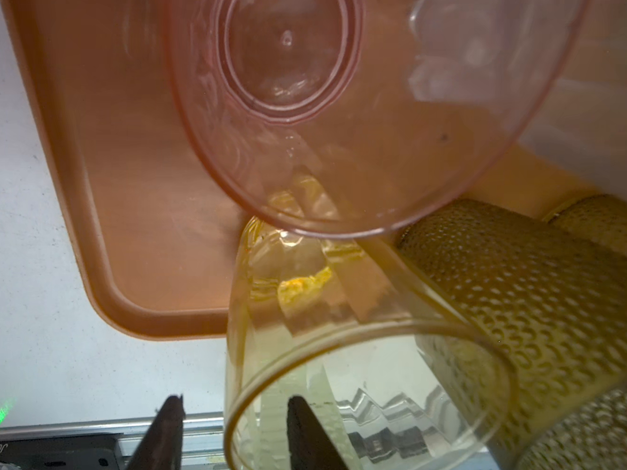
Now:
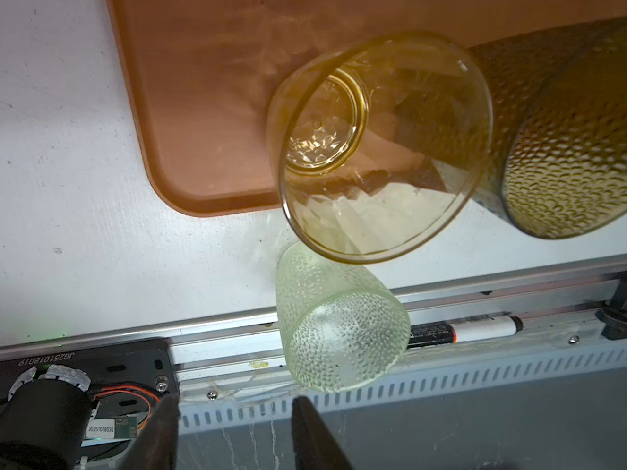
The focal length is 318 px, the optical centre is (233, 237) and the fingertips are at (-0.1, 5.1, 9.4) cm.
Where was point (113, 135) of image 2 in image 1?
[51, 244]
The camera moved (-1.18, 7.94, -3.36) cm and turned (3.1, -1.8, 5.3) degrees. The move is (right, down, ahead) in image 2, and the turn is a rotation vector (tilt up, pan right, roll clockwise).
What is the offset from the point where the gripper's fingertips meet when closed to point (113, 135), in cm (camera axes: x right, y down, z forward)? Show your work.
Same point in image 1: (51, 244)
Lens distortion: small
Corrected for the turn = (51, 244) rotated by (-3.1, 1.8, -5.3) degrees = (66, 277)
Disparity in y = 277 - 135 = 142 px
Pixels from centre = 277 - 237 = 40 px
Depth = (focal length · move down - pixels from centre · move ahead) / disparity = (318 · 7.94 - 40 · (-3.36)) / 142 = (2524.92 - (-134.4)) / 142 = 2659.32 / 142 = 18.7 cm
Right of the camera ≈ -7.1 cm
Down from the camera ≈ -5.6 cm
Offset = (right, down, depth) - fingertips = (-7.1, -5.6, 18.7) - (-0.1, 5.1, 9.4) = (-7.0, -10.7, 9.3) cm
Would the fingertips close on that exact spot? no
